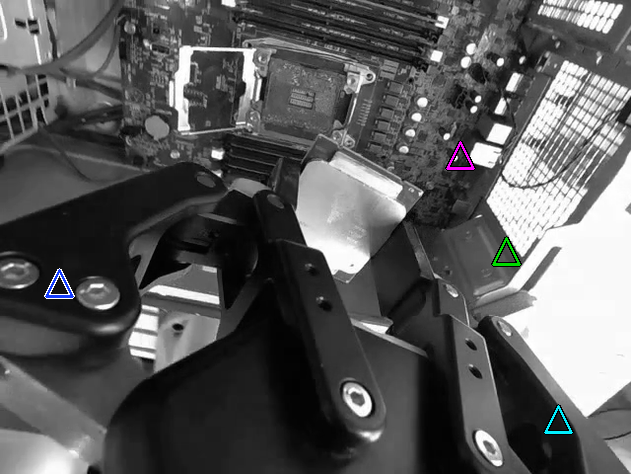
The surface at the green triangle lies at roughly 273 mm from the camera.
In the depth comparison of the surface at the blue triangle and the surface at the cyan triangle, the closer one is the surface at the blue triangle.
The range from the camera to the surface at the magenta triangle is 332 mm.
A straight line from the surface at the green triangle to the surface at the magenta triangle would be 99 mm long.
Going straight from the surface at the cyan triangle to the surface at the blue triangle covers 102 mm.
